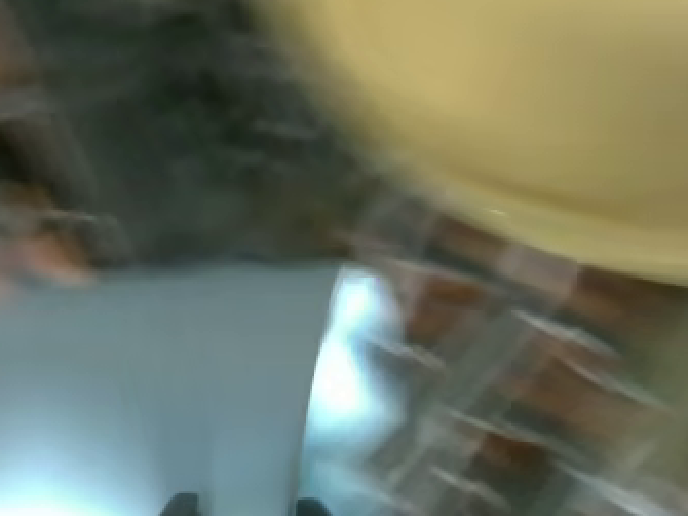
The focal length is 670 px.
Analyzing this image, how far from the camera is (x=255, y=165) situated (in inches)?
8.33

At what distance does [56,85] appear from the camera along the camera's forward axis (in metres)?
0.20

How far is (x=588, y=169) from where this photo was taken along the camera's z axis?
0.261 ft

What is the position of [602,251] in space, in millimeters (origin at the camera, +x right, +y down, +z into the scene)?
(30, -1, 85)

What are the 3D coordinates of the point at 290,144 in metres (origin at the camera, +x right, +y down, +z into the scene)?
(-0.017, -0.034, 0.203)

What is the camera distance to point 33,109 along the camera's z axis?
7.91 inches

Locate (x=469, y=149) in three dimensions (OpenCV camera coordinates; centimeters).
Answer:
(1.5, -1.3, 8.5)

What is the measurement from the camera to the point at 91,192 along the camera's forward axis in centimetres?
20.9

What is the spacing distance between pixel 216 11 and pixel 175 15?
17 millimetres

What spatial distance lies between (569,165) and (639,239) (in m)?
0.01

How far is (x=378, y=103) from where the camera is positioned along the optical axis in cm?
9.0

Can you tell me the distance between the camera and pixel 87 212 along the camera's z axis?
210 millimetres

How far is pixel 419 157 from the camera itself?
90 millimetres

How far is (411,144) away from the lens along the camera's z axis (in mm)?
90
